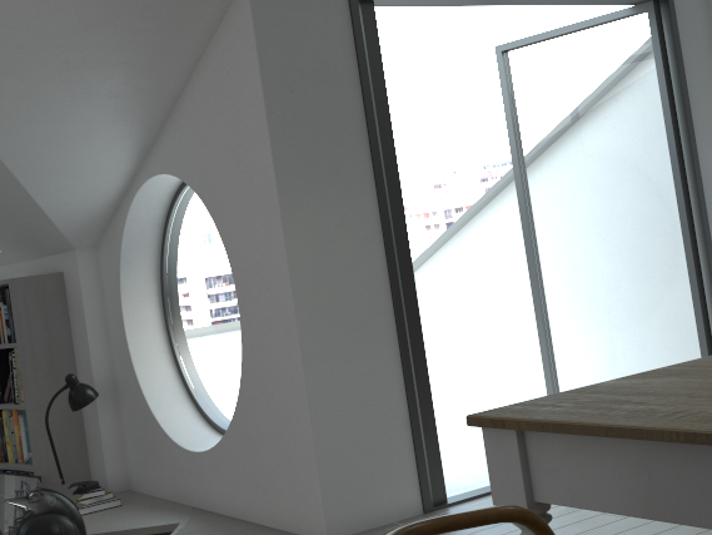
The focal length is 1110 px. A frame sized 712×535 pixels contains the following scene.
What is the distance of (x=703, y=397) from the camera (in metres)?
2.32

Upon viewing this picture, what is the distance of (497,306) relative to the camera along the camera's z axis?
27.9 ft

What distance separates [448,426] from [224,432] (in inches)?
74.5

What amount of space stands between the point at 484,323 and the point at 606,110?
1947cm

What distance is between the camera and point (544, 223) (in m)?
27.4

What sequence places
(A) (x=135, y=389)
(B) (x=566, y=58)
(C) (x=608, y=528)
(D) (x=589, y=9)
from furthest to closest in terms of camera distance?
(B) (x=566, y=58)
(D) (x=589, y=9)
(A) (x=135, y=389)
(C) (x=608, y=528)

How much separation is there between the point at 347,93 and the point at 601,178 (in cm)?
2285

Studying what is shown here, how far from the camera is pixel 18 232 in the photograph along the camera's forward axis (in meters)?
6.67

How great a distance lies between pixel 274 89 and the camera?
4816 mm

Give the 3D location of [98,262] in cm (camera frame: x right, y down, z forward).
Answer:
(-156, -3, 665)

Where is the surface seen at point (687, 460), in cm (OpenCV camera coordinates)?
(60, 35, 207)

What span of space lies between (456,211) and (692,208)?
47.6 feet

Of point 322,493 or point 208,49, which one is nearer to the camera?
point 322,493

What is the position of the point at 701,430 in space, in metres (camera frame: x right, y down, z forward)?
(0.60, 0.28, 1.99)

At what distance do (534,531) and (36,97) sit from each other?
3643 millimetres

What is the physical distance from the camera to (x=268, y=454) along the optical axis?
5136 millimetres

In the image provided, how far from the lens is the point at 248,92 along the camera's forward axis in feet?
16.0

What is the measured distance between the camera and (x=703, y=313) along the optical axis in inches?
246

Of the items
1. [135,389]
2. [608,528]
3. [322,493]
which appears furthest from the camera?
[135,389]

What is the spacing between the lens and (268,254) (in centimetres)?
491

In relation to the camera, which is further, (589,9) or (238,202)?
(589,9)

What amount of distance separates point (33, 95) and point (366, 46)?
1.55 metres
